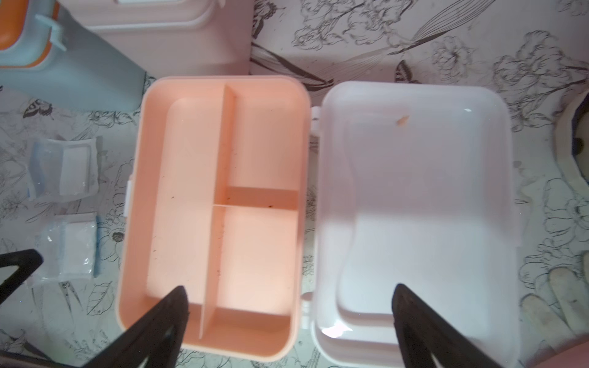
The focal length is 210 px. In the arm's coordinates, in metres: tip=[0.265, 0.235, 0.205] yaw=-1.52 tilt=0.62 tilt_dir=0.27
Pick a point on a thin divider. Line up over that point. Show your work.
Thin divider: at (228, 114)
Going straight down, the gripper lands at: (303, 260)
Offset right in the image: about -0.071 m
Offset up in the image: about 0.120 m
Image right, in the arm's axes = (cos(yaw), sin(yaw)) = (cos(-1.52), sin(-1.52)) = (0.051, -0.999)
Image up, in the arm's axes = (-sin(yaw), cos(yaw)) = (0.999, 0.051)
Move = offset right * image right + offset up * image up = -0.071 * (0.051, -0.999) + 0.120 * (0.999, 0.051) = (0.116, 0.077) m
New position = tip + move = (0.265, 0.235) + (0.116, 0.077) = (0.381, 0.312) m
Distance to move = sqrt(0.116^2 + 0.077^2) = 0.139 m
Already lined up (within 0.02 m)? 0.139 >= 0.02, so no
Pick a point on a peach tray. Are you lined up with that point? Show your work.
Peach tray: at (215, 220)
Going straight down, the gripper lands at: (303, 260)
Offset right in the image: about -0.079 m
Offset up in the image: about 0.029 m
Image right, in the arm's axes = (cos(yaw), sin(yaw)) = (cos(-1.52), sin(-1.52)) = (0.051, -0.999)
Image up, in the arm's axes = (-sin(yaw), cos(yaw)) = (0.999, 0.051)
Move = offset right * image right + offset up * image up = -0.079 * (0.051, -0.999) + 0.029 * (0.999, 0.051) = (0.025, 0.080) m
New position = tip + move = (0.265, 0.235) + (0.025, 0.080) = (0.290, 0.315) m
Distance to move = sqrt(0.025^2 + 0.080^2) = 0.084 m
Lined up (within 0.02 m)? 0.084 >= 0.02, so no
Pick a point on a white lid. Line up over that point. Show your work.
White lid: at (99, 14)
Going straight down, the gripper lands at: (303, 260)
Offset right in the image: about -0.197 m
Offset up in the image: about 0.210 m
Image right, in the arm's axes = (cos(yaw), sin(yaw)) = (cos(-1.52), sin(-1.52)) = (0.051, -0.999)
Image up, in the arm's axes = (-sin(yaw), cos(yaw)) = (0.999, 0.051)
Move = offset right * image right + offset up * image up = -0.197 * (0.051, -0.999) + 0.210 * (0.999, 0.051) = (0.200, 0.208) m
New position = tip + move = (0.265, 0.235) + (0.200, 0.208) = (0.465, 0.443) m
Distance to move = sqrt(0.200^2 + 0.208^2) = 0.289 m
Already lined up (within 0.02 m)? 0.289 >= 0.02, so no
